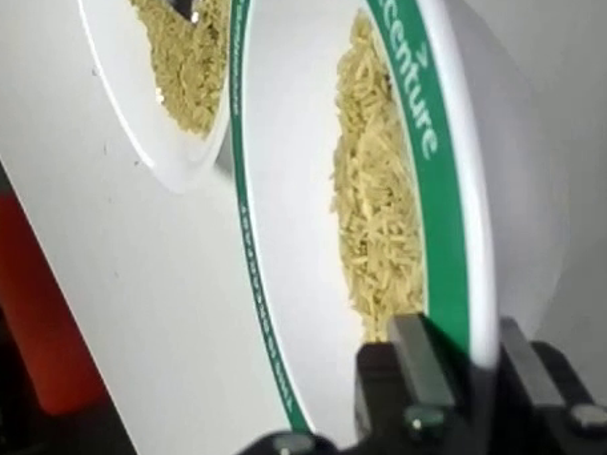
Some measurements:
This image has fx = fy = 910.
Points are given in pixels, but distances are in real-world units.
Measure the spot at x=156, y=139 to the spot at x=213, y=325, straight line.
Approximately 4.9 inches
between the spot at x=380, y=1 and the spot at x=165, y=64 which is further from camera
The spot at x=165, y=64
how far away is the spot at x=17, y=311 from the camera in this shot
Approximately 44.8 inches
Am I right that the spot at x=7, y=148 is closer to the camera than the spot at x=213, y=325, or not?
No
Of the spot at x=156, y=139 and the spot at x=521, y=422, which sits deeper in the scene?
The spot at x=156, y=139
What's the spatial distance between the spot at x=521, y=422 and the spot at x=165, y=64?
Approximately 14.4 inches
